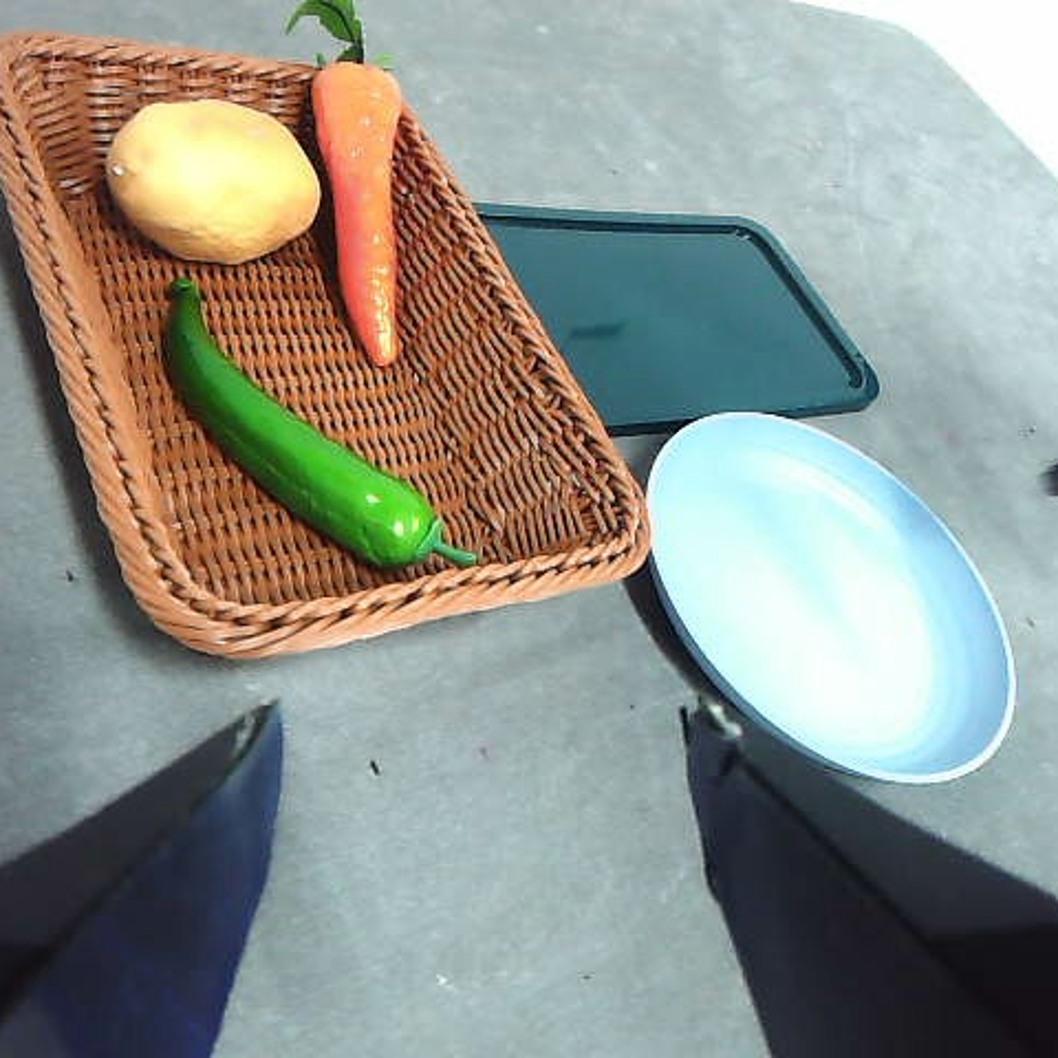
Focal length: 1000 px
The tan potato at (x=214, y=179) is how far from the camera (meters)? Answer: Its depth is about 0.393 meters.
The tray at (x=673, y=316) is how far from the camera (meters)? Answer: Its depth is about 0.575 meters.
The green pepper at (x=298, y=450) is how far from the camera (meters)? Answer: Its depth is about 0.357 meters.
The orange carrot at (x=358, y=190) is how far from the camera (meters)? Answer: Its depth is about 0.434 meters.
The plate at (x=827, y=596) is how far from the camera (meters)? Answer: Its depth is about 0.490 meters.
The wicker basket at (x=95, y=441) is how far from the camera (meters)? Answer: Its depth is about 0.312 meters.
